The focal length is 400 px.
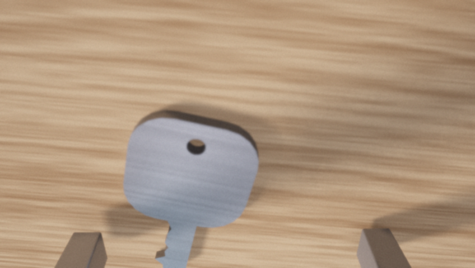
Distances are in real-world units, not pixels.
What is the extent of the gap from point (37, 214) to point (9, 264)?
0.073ft

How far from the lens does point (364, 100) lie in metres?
0.079

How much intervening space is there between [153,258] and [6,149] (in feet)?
0.146

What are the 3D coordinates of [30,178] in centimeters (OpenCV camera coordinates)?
(-4.7, 1.0, 9.1)

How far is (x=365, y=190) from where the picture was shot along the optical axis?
0.091 metres

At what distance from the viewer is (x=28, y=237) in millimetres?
101

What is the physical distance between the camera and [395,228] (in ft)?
0.317

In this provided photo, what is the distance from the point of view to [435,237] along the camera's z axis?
0.098m

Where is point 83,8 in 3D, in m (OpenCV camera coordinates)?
(-0.027, -0.022, 0.070)

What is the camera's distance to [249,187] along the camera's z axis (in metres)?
0.086

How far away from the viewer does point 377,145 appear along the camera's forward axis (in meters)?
0.084

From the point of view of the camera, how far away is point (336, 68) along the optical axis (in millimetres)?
75

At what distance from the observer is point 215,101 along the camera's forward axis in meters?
0.079

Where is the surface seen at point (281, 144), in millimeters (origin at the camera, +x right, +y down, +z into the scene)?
(9, 2, 84)
